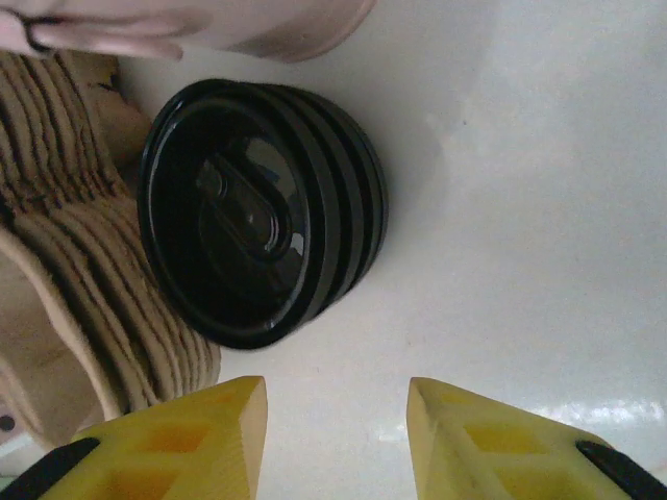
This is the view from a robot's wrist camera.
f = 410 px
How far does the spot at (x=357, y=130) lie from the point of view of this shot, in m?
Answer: 0.147 meters
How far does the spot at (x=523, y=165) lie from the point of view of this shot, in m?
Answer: 0.136 meters
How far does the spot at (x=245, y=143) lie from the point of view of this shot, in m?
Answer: 0.159 meters
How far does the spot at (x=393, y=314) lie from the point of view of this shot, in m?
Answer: 0.178 meters
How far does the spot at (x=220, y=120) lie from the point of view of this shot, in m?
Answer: 0.149 meters
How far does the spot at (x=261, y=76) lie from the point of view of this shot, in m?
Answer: 0.180 meters
